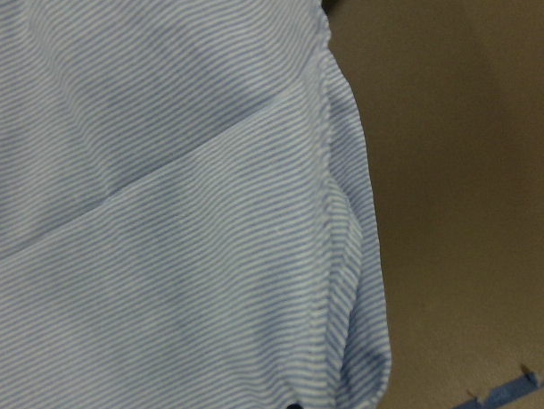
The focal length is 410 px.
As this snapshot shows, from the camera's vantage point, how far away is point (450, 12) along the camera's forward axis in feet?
0.67

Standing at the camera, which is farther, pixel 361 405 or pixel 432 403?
pixel 432 403

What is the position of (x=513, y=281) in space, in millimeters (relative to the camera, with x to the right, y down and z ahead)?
(121, 39, 206)

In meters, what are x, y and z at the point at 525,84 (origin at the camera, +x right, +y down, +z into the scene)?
(0.127, -0.060, 0.205)

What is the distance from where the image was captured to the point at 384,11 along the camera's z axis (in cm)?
20.5

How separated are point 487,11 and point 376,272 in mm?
142

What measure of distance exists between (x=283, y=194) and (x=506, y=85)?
0.13 m

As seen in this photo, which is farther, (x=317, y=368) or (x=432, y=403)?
(x=432, y=403)

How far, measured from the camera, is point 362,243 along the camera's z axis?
192mm

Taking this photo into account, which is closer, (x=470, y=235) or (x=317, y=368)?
(x=317, y=368)

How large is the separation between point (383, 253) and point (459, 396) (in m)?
0.08

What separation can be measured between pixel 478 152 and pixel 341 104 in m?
0.07

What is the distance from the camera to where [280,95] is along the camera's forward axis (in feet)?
0.65

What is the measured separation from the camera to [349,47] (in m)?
0.20

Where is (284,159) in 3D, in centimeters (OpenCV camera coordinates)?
(0.6, -2.0, 18.6)

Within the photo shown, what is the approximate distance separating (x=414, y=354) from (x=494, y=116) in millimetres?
126

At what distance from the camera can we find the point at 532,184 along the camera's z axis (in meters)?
0.21

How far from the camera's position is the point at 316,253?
17.6cm

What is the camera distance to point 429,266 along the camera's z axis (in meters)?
0.21

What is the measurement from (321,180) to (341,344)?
69 mm

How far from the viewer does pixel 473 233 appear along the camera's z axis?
0.21 metres
